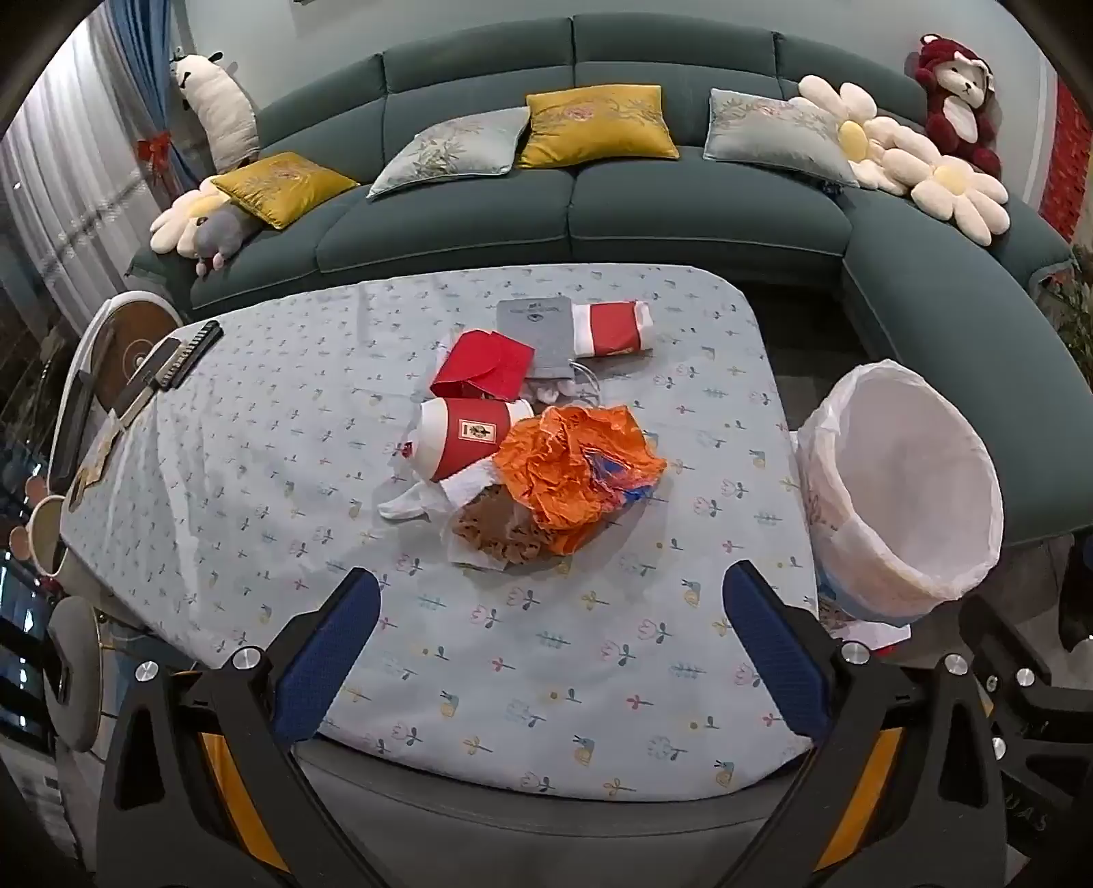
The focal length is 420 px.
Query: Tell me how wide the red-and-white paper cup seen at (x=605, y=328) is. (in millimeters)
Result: approximately 78 millimeters
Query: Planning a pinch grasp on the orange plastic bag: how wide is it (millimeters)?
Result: approximately 82 millimeters
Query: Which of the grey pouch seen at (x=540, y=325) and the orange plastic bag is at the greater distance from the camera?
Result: the grey pouch
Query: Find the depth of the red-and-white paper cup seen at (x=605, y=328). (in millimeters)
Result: approximately 411 millimeters
